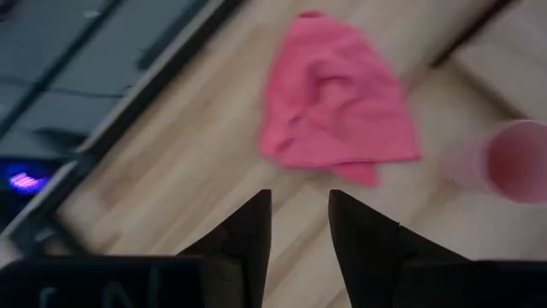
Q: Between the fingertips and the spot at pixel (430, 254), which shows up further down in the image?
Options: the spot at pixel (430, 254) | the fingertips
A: the spot at pixel (430, 254)
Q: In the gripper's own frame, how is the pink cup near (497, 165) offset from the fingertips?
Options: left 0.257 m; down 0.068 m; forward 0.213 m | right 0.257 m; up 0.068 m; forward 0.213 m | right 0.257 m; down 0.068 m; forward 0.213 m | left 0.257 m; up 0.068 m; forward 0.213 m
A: right 0.257 m; down 0.068 m; forward 0.213 m
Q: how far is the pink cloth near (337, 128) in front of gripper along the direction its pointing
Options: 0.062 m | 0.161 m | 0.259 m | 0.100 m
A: 0.259 m
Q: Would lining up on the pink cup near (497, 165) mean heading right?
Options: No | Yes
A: Yes
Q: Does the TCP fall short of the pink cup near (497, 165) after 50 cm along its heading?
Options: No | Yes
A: No
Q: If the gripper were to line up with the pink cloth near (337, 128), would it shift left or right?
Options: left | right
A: right
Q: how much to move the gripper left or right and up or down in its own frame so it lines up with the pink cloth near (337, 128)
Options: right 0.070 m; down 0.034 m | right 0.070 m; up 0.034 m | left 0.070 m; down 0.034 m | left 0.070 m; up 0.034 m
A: right 0.070 m; down 0.034 m
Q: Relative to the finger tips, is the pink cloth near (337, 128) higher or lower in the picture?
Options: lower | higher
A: higher
